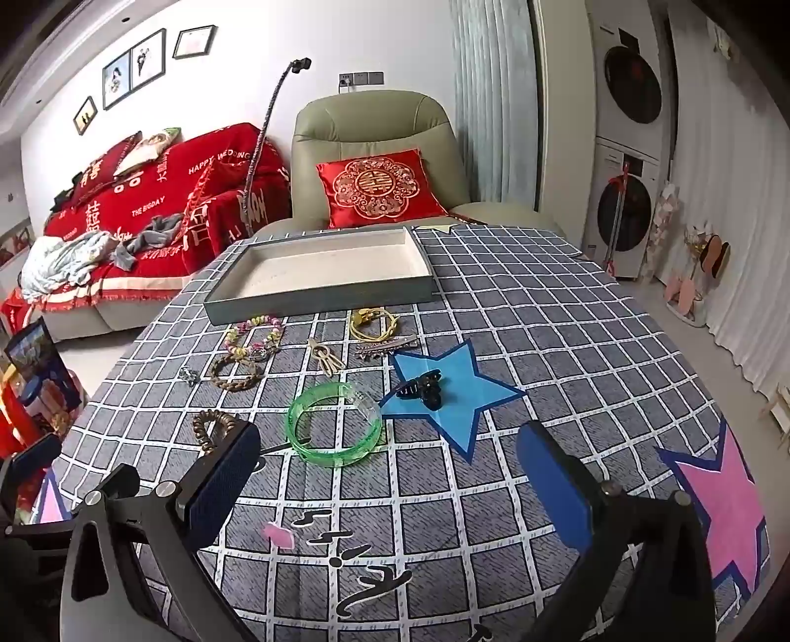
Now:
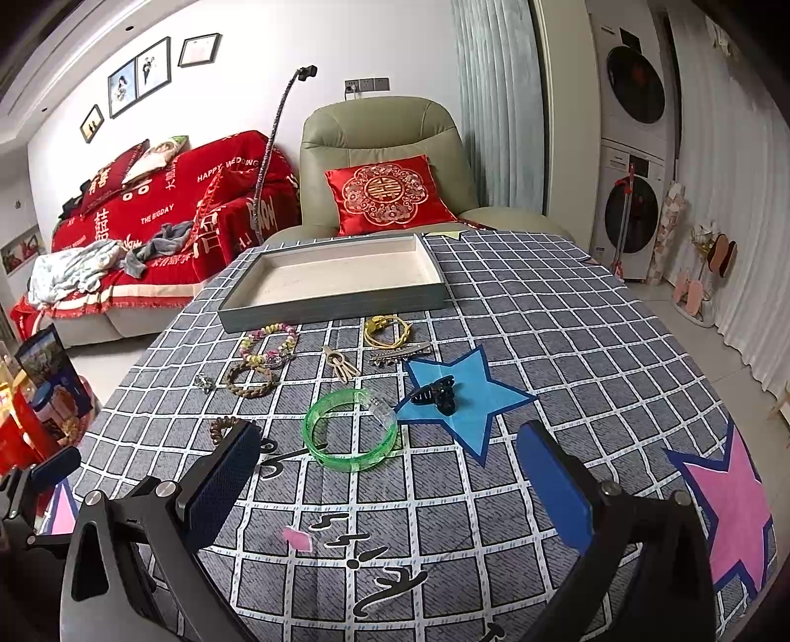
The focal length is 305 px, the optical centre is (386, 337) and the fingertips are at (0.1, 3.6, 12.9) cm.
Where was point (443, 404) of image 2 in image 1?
[430, 398]
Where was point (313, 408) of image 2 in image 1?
[296, 401]
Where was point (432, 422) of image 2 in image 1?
[418, 417]
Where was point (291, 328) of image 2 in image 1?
[277, 320]
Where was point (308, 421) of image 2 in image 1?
[292, 414]
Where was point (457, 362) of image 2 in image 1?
[444, 356]
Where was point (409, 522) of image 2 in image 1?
[393, 520]
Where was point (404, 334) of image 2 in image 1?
[391, 327]
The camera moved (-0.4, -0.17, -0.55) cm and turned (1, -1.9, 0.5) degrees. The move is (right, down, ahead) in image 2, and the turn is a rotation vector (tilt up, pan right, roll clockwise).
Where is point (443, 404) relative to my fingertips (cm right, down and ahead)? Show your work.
Same point in image 1: (430, 398)
Lens distortion: small
Corrected for the turn = (430, 398) rotated by (-1, 1.9, -0.5) degrees = (441, 403)
Shift in x = 441 − 443 = -2 px, too small to triangulate
Estimated depth ≈ 24.3 cm
Right of the camera ≈ 4.7 cm
Down from the camera ≈ 5.5 cm
Offset = (right, down, depth) − fingertips = (4.7, 5.5, 24.3) − (0.1, 3.6, 12.9) = (4.6, 1.9, 11.4) cm
Is that point where the fingertips would close? no
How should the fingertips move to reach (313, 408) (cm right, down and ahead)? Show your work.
Same point in image 1: (296, 401)
Lens distortion: small
Corrected for the turn = (296, 401) rotated by (-1, 1.9, -0.5) degrees = (307, 407)
Shift in x = 307 − 313 = -6 px, too small to triangulate
Estimated depth ≈ 24.6 cm
Right of the camera ≈ -6.2 cm
Down from the camera ≈ 6.0 cm
Offset = (right, down, depth) − fingertips = (-6.2, 6.0, 24.6) − (0.1, 3.6, 12.9) = (-6.3, 2.4, 11.7) cm
Is that point where the fingertips would close? no
